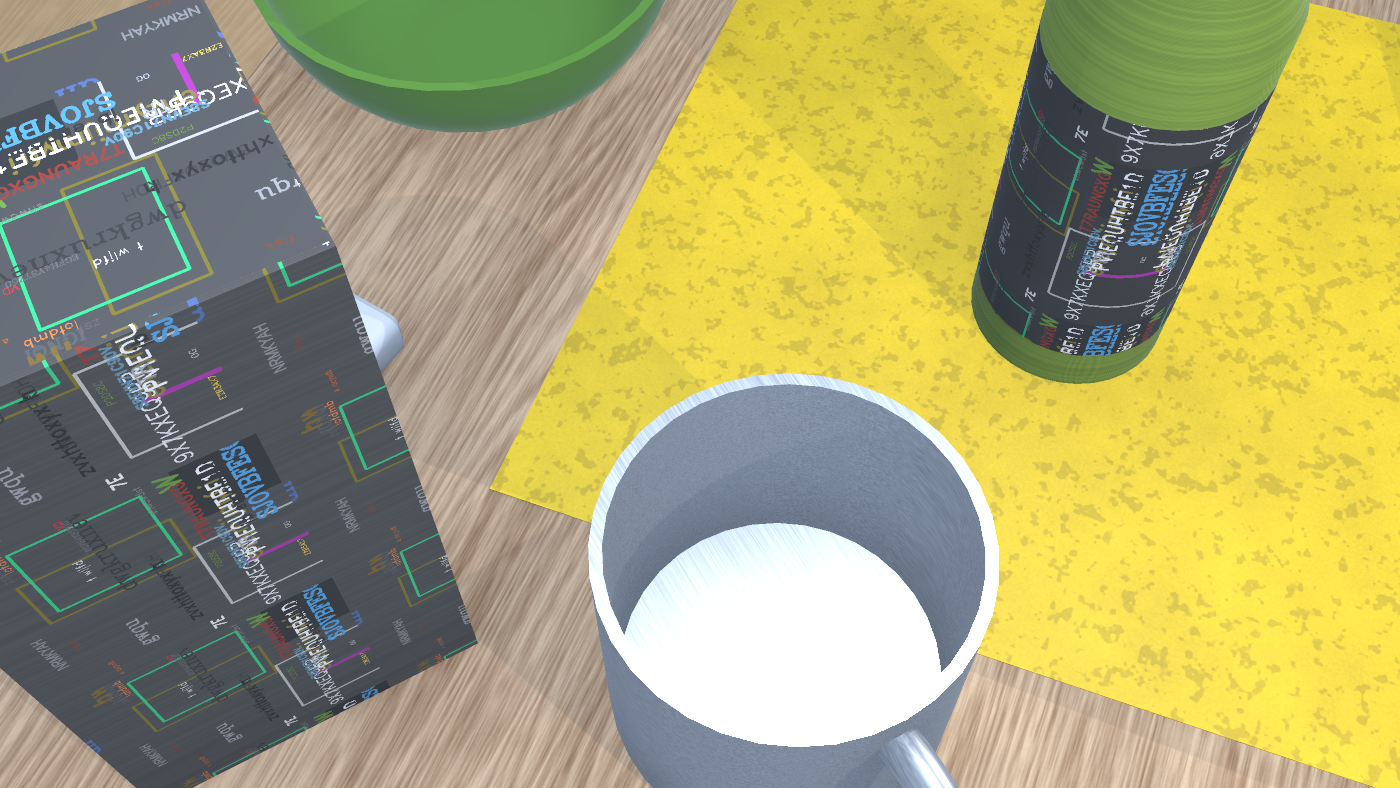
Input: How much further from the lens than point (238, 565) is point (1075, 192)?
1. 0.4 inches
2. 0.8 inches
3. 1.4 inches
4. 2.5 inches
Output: 4.
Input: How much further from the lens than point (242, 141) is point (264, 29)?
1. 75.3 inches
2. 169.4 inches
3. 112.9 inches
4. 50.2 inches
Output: 4.
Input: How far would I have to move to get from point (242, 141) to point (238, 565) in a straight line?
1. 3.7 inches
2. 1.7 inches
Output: 1.
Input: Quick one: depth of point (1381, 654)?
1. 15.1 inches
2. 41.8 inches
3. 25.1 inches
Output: 1.
